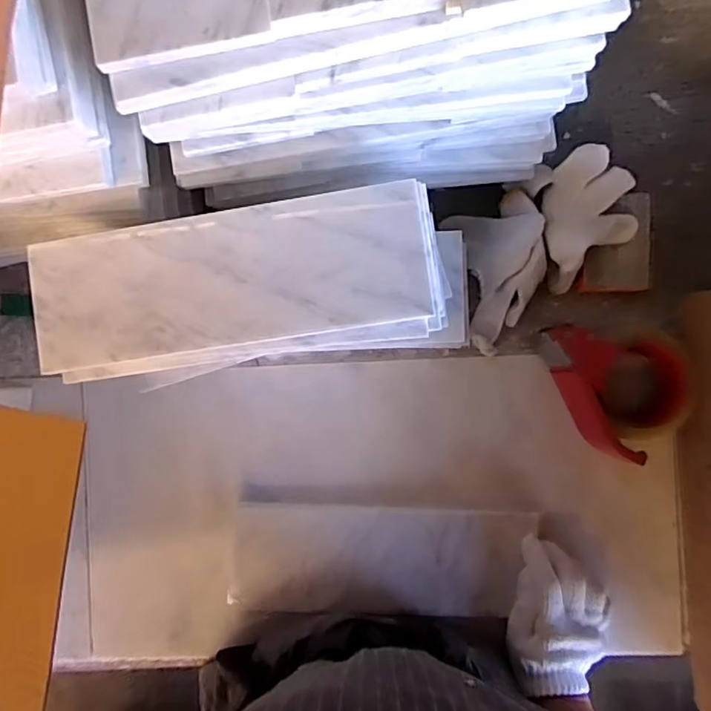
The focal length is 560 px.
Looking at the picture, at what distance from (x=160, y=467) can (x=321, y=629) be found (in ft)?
0.766

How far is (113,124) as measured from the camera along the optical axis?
0.436 meters

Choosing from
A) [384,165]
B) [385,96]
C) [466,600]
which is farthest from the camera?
[466,600]

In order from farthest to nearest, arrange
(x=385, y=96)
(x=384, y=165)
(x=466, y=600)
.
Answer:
(x=466, y=600) > (x=384, y=165) > (x=385, y=96)

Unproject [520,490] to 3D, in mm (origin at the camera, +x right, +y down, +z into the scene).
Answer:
(168, 137, 567)

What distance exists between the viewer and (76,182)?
431 mm

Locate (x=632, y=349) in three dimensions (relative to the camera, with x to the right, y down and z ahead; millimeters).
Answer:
(270, -6, 545)

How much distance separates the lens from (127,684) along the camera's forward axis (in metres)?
1.481

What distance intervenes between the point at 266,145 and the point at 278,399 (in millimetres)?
256

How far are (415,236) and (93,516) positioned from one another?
0.453m

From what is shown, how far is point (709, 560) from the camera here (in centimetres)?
49.6

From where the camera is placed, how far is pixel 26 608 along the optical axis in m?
0.402

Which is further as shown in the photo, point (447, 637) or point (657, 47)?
point (657, 47)

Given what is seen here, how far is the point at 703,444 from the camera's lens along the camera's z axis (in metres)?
0.496

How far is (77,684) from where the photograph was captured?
1452 mm

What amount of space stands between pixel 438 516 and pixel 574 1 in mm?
431

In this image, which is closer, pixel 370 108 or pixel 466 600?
pixel 370 108

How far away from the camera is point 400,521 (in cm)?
55.4

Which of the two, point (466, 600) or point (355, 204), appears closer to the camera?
point (355, 204)

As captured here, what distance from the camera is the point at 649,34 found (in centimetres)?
58.1

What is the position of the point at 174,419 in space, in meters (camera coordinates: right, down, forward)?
(-0.192, 0.068, 0.592)

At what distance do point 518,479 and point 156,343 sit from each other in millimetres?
372
